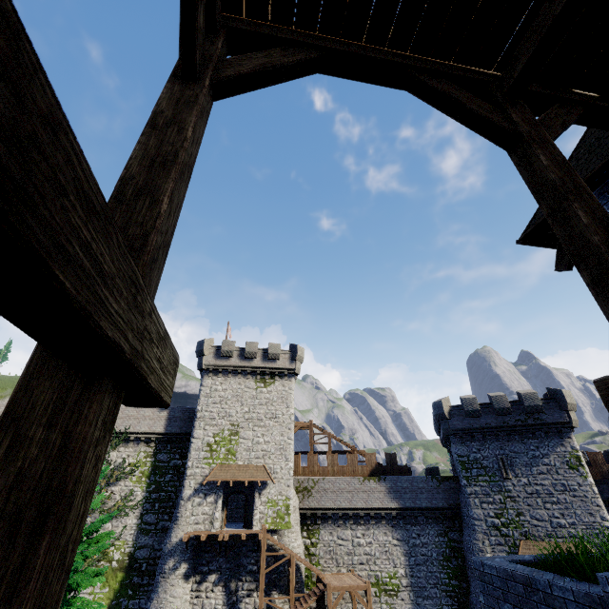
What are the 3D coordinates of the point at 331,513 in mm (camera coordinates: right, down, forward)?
(2602, 20042, 29219)

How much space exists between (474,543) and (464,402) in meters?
11.3

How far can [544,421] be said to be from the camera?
27.3 m

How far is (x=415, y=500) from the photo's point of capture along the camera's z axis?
94.2ft

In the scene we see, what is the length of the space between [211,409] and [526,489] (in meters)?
29.0

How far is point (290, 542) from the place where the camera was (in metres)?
26.0

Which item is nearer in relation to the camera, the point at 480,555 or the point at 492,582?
the point at 492,582

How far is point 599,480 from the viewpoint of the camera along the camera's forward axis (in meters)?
26.6

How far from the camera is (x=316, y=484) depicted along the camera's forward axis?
98.9ft

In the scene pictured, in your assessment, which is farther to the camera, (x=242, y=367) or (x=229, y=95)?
(x=242, y=367)

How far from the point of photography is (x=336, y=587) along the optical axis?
22000 millimetres

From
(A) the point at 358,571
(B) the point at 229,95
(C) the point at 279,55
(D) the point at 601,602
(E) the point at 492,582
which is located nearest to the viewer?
(B) the point at 229,95

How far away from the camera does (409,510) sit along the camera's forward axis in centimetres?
2848

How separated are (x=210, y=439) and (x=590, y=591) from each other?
2919 cm

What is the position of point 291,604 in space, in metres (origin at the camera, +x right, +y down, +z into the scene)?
(-0.95, 22.31, 22.62)

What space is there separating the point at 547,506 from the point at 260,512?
942 inches

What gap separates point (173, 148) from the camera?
228 cm

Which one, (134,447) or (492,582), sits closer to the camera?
(492,582)

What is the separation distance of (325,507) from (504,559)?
2619 cm

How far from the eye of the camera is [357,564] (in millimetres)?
27078

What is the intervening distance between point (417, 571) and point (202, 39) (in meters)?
36.5

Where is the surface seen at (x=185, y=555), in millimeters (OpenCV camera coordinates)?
(-9560, 20071, 24375)

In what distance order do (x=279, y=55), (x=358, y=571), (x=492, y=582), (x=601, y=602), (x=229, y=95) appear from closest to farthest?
(x=229, y=95)
(x=279, y=55)
(x=601, y=602)
(x=492, y=582)
(x=358, y=571)
